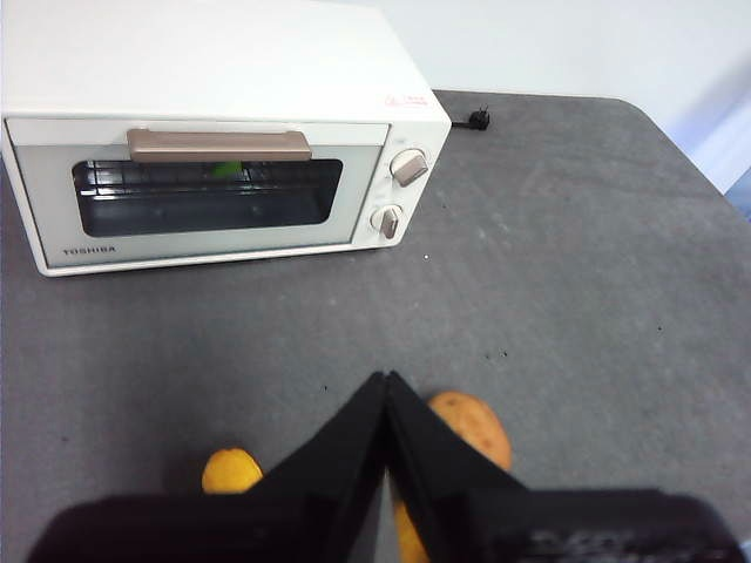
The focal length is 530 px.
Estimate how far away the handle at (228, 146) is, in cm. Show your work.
Real size: about 13.1 cm
Endpoints: (129, 146), (309, 146)
Size in pixels = 309 - 129 = 180 px
Distance from the camera = focal length * real size / size in pixels = 530 * 13.1 / 180 = 38.6 cm
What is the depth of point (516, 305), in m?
0.66
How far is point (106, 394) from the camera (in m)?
0.46
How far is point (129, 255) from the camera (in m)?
0.50
